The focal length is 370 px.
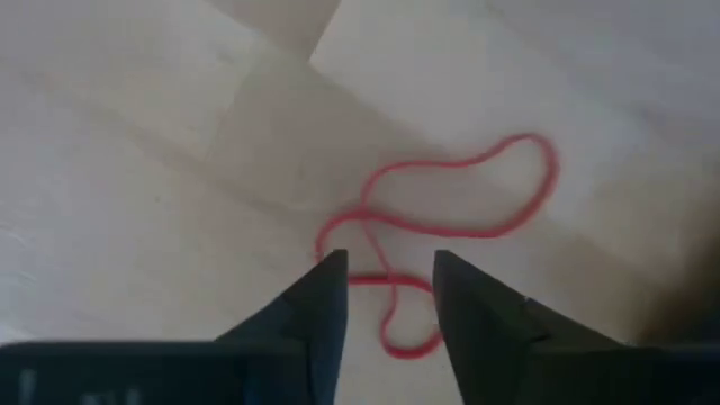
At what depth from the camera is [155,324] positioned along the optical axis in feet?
0.468

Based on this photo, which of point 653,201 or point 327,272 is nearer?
point 327,272

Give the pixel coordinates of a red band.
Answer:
[433,230]

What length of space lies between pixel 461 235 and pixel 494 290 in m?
0.060

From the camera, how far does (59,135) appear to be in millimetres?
122

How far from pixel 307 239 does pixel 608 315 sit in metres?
0.128

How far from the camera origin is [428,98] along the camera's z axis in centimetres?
12.3

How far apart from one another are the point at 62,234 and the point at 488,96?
15.9 centimetres

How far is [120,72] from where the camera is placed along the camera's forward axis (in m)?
0.117

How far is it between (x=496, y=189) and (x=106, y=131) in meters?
0.137

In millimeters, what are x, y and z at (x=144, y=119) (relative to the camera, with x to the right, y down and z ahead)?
(-71, -28, 121)

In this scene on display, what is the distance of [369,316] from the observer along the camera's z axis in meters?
0.145

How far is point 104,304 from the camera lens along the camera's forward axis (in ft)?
0.457

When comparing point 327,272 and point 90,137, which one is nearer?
point 327,272

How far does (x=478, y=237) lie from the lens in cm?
13.8

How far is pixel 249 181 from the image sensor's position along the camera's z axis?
12.9 centimetres

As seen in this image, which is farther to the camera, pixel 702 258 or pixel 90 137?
pixel 702 258

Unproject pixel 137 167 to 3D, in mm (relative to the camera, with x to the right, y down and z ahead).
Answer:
(-76, -13, 126)
